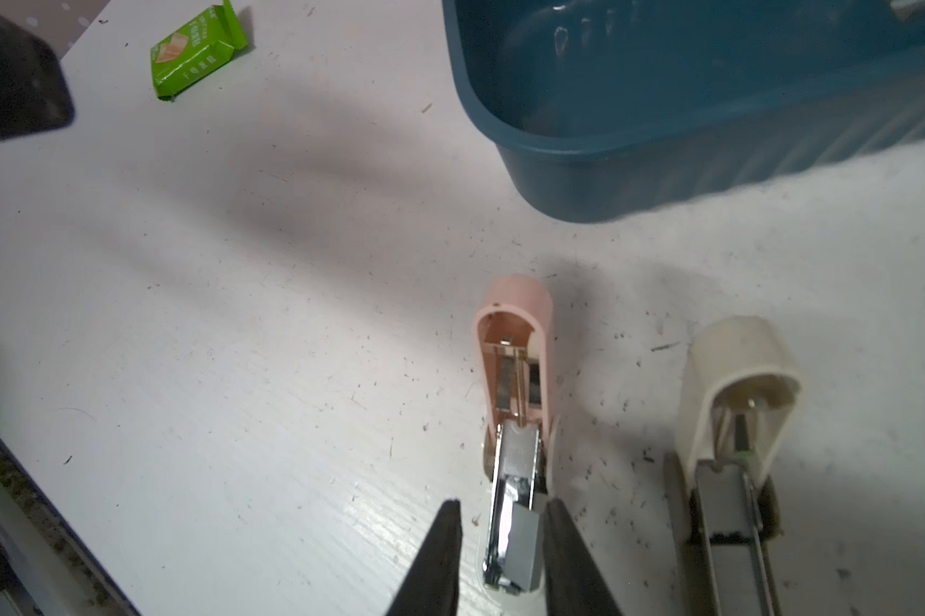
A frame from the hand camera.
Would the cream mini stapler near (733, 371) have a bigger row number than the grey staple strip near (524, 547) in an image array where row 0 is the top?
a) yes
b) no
b
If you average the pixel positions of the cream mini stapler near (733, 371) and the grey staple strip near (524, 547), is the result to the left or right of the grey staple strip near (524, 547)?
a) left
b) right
b
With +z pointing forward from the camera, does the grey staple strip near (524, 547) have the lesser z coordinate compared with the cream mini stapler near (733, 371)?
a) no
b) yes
a
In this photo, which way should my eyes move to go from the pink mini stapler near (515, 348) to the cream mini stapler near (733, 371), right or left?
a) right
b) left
a
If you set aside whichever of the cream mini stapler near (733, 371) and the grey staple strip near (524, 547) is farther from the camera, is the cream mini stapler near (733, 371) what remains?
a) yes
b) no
a
